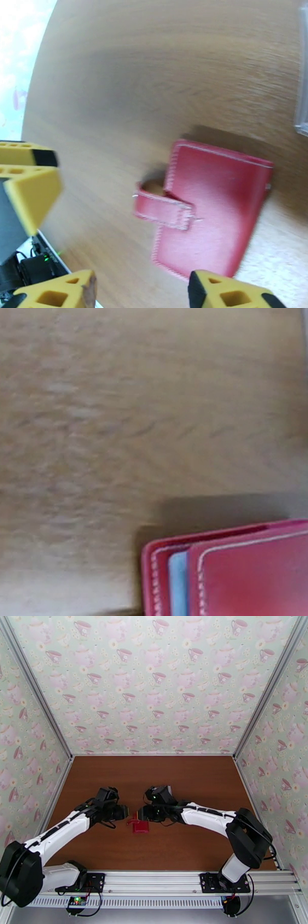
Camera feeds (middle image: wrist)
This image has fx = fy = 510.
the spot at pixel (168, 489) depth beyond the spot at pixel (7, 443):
2.4 cm
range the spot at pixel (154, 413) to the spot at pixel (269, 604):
8.1 cm
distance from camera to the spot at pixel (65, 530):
16.4 cm
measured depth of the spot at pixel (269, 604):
18.0 cm
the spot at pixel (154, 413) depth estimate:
18.0 cm
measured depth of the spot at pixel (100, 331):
17.3 cm
